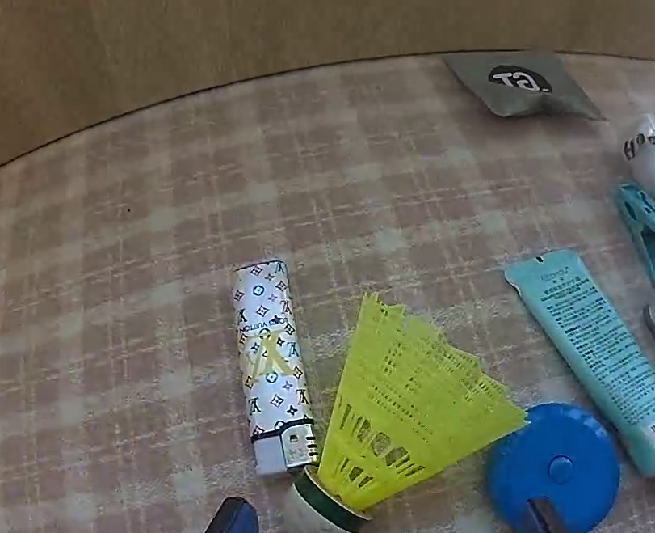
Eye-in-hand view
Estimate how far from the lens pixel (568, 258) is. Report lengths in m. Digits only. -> 0.190
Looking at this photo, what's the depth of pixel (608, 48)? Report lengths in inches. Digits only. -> 10.5
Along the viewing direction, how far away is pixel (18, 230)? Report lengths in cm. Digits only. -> 22.3
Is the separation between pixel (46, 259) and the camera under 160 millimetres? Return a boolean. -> False
